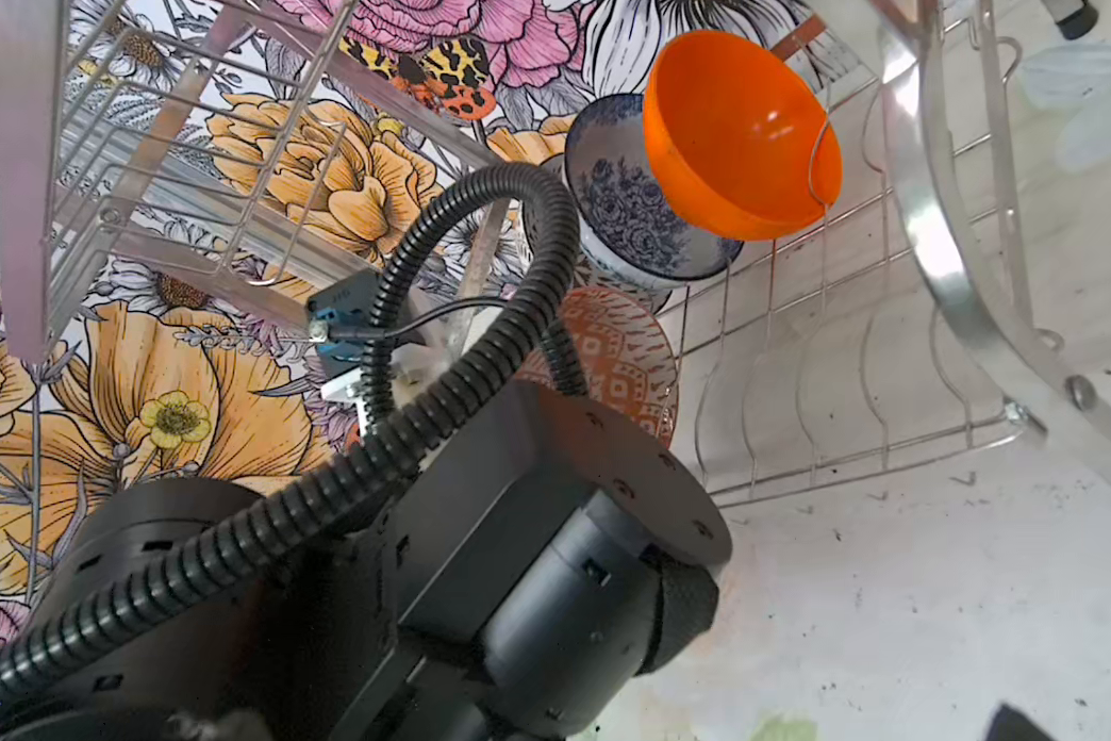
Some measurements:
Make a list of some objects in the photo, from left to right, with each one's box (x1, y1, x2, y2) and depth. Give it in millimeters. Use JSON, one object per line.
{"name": "blue patterned bowl", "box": [562, 94, 743, 287], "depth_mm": 440}
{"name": "orange bowl", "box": [643, 31, 844, 241], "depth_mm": 380}

